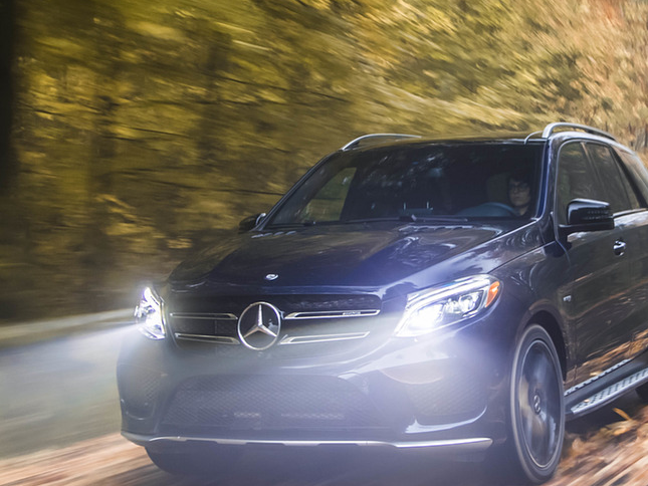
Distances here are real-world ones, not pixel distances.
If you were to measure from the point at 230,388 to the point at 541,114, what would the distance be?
35.1 ft

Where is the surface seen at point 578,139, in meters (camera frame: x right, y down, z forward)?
(1.61, -0.66, 6.88)

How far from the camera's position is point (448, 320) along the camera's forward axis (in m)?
4.73

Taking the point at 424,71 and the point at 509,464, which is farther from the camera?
the point at 424,71

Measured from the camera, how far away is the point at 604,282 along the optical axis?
20.6 feet

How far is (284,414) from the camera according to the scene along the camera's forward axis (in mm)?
4732

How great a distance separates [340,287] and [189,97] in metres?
3.65

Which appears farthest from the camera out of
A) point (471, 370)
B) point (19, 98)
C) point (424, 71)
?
point (424, 71)

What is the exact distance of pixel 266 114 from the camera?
837 cm

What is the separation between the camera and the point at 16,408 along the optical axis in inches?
253

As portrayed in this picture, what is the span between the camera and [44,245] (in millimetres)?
7461

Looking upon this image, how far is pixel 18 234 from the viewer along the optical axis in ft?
22.9

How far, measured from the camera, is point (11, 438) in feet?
20.9

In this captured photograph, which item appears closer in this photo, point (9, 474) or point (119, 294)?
point (9, 474)

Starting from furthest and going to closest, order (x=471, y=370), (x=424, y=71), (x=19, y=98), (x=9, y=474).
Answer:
(x=424, y=71) > (x=19, y=98) > (x=9, y=474) > (x=471, y=370)

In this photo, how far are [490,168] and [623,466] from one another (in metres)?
1.79

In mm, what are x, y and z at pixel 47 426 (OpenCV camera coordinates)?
(-1668, 1108, 6648)

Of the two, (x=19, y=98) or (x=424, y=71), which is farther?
(x=424, y=71)

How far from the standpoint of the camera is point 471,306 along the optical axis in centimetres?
481

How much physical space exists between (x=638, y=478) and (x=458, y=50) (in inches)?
294

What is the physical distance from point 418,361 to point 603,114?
14.2 m

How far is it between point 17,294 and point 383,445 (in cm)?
313

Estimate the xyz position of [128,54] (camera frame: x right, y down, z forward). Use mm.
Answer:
(-1263, -1216, 7111)
